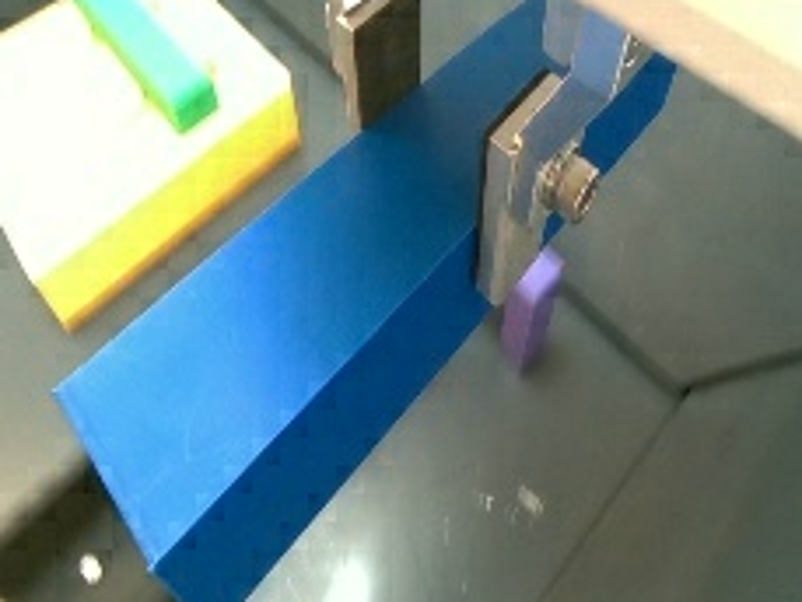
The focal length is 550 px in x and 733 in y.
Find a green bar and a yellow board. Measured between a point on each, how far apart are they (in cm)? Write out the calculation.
Green bar: at (183, 92), depth ≈ 42.3 cm
Yellow board: at (85, 180), depth ≈ 42.1 cm
Difference across the image ≈ 9.1 cm
Depth difference = 42.3 - 42.1 = 0.2 cm
Distance = √(difference across the image² + depth difference²) = √(9.1² + 0.2²) = 9.1 cm
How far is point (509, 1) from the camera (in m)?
0.44
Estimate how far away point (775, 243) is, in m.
0.35
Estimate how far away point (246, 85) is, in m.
0.47
